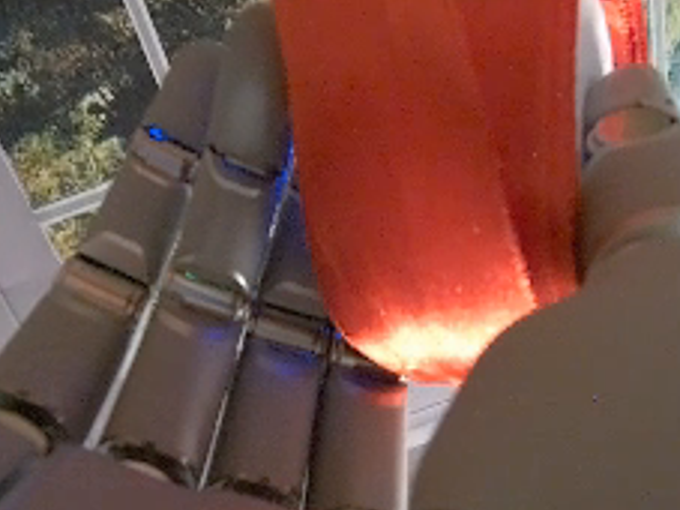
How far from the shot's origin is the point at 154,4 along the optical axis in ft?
1.421

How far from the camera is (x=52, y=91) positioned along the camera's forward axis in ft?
1.451

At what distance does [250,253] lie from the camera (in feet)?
0.368

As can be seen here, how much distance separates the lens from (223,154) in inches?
4.48

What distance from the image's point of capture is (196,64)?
0.410 feet

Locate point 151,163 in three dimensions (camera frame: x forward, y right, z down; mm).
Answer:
(115, -32, -14)

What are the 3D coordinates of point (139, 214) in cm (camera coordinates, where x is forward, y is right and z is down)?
(11.1, -3.3, -0.6)

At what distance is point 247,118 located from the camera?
11.3 cm

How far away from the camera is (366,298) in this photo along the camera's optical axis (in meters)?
0.105

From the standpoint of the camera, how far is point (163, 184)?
0.374ft

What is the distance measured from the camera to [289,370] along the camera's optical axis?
0.112 metres
